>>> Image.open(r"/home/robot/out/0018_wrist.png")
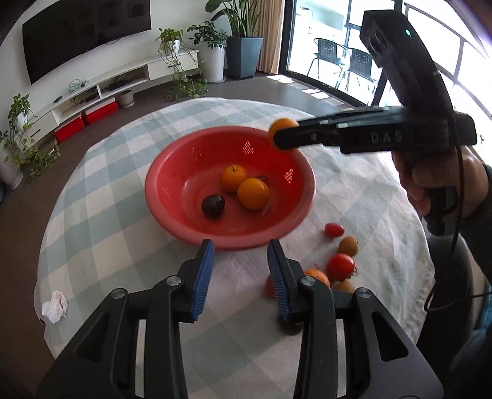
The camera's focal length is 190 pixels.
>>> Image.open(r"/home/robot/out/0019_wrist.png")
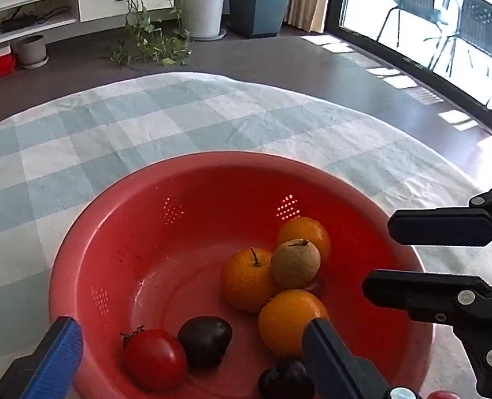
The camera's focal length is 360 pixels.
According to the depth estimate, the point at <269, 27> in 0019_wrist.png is 2.119 m from the camera.
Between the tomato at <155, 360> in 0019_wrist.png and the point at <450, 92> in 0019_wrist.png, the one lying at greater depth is the point at <450, 92> in 0019_wrist.png.
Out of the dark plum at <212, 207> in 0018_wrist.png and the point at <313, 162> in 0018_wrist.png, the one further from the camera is the point at <313, 162> in 0018_wrist.png.
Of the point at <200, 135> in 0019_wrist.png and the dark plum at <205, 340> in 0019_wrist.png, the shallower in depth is the dark plum at <205, 340> in 0019_wrist.png.
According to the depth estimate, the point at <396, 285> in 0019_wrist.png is 0.136 m from the camera.
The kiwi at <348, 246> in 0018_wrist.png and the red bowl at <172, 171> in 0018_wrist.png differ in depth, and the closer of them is the kiwi.
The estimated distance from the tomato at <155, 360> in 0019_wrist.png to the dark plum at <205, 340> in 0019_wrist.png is 0.030 m.
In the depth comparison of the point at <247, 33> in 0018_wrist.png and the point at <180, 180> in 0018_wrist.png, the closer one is the point at <180, 180> in 0018_wrist.png.
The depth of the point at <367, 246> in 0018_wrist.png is 0.213 m.
